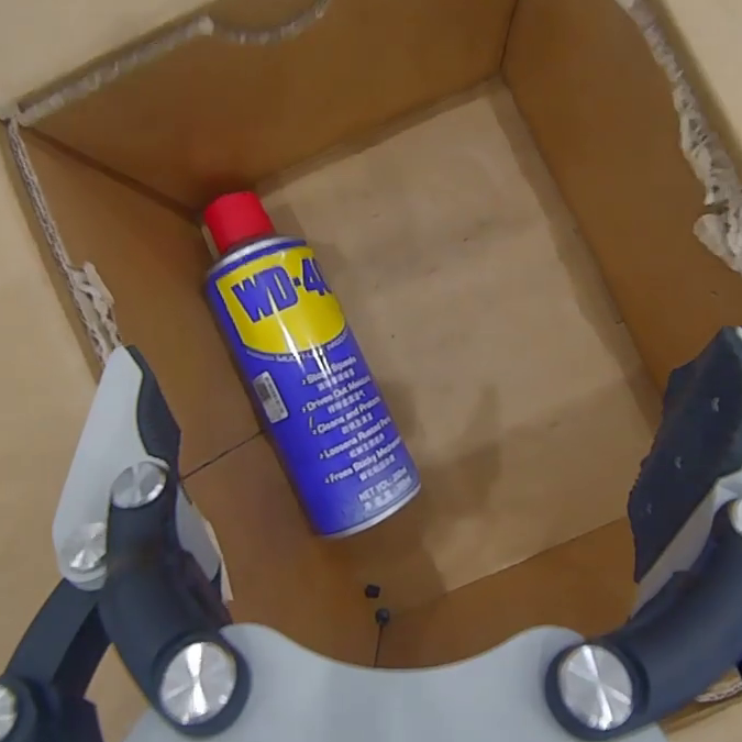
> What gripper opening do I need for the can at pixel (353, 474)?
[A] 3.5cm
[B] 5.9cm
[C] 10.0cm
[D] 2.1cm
B
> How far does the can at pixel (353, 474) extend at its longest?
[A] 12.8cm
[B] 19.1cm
B
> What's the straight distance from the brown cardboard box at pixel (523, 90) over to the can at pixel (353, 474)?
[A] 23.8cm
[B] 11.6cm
A
